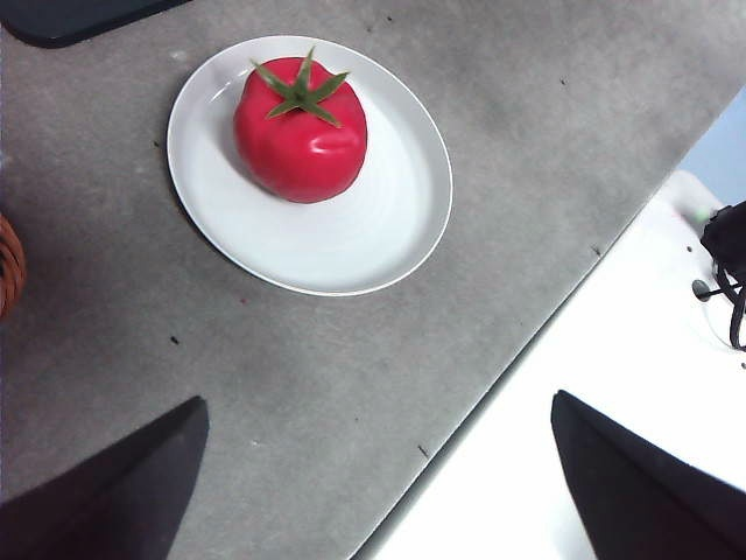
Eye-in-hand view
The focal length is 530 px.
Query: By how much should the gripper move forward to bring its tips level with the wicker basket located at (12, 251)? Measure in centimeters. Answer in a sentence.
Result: Along the gripper's pointing direction, the wicker basket located at (12, 251) lies ahead of the fingertips by 10.9 cm.
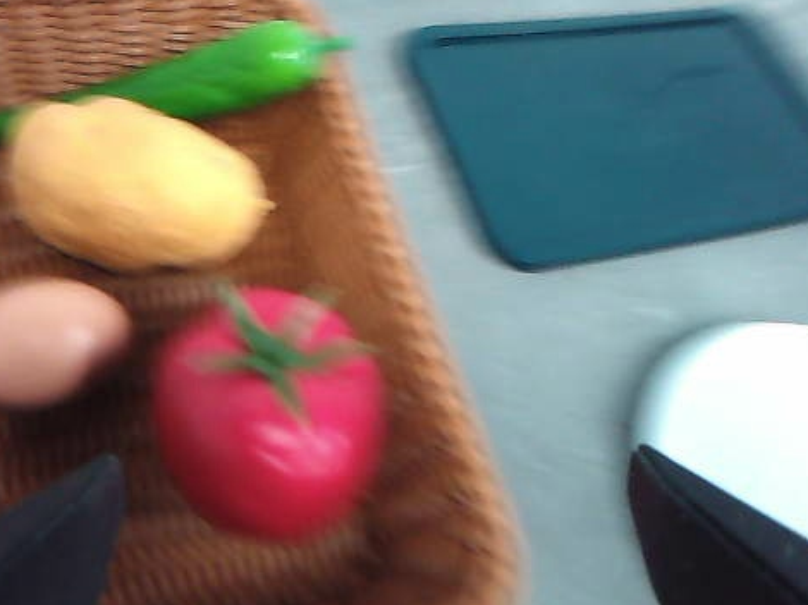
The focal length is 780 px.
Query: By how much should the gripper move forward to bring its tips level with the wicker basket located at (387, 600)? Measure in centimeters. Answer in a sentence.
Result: Along the gripper's pointing direction, the wicker basket located at (387, 600) lies ahead of the fingertips by 10.6 cm.
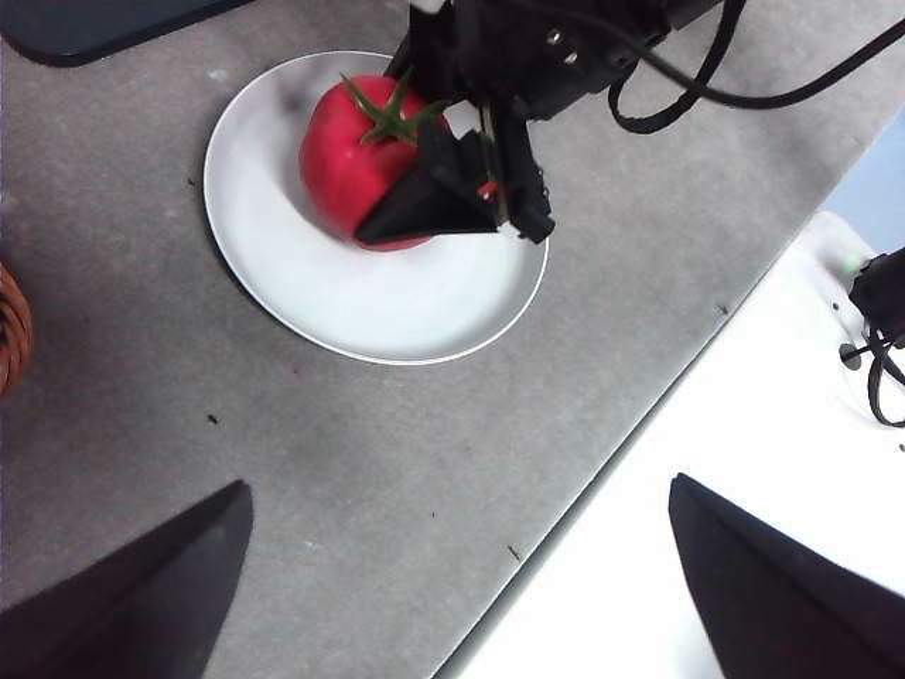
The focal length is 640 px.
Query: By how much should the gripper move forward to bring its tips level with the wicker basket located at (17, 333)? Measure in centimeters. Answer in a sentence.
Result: Along the gripper's pointing direction, the wicker basket located at (17, 333) lies ahead of the fingertips by 10.6 cm.
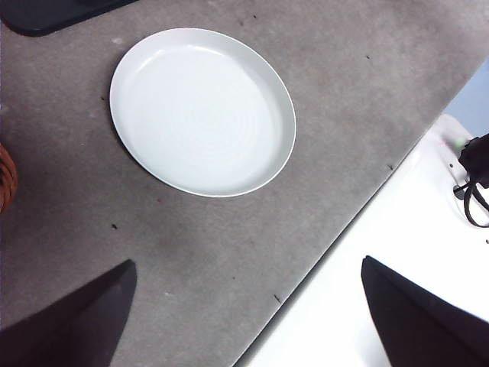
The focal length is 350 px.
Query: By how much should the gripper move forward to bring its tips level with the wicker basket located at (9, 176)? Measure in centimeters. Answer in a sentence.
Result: Along the gripper's pointing direction, the wicker basket located at (9, 176) lies ahead of the fingertips by 10.7 cm.
